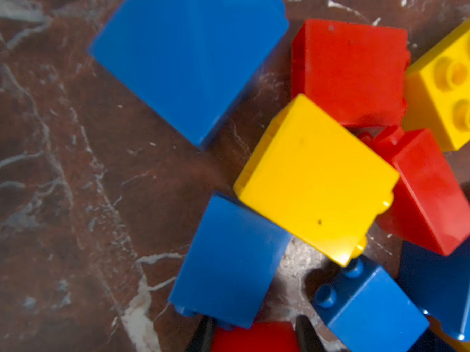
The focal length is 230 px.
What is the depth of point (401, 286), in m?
0.112
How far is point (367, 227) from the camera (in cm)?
7.1
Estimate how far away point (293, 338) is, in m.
0.085
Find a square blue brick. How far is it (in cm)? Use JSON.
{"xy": [238, 245], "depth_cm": 8.2}
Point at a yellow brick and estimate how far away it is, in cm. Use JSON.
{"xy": [314, 181], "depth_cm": 6.7}
